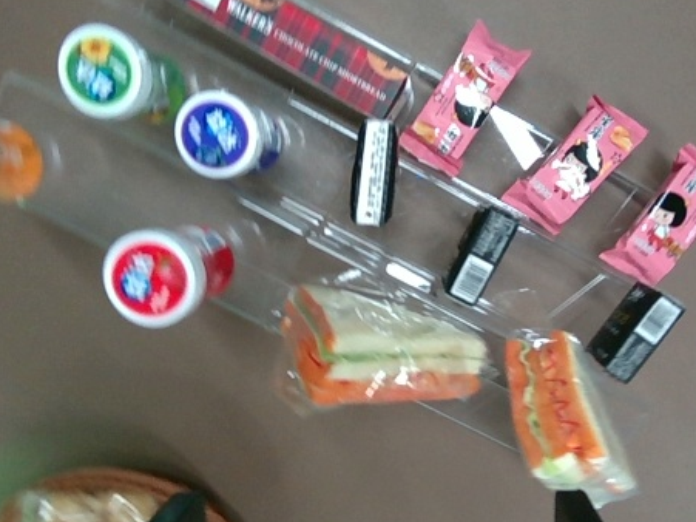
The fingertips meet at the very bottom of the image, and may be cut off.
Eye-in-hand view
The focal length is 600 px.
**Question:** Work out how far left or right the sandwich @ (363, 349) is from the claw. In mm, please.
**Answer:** 25mm to the left

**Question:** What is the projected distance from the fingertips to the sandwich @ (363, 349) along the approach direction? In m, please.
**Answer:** 0.186m

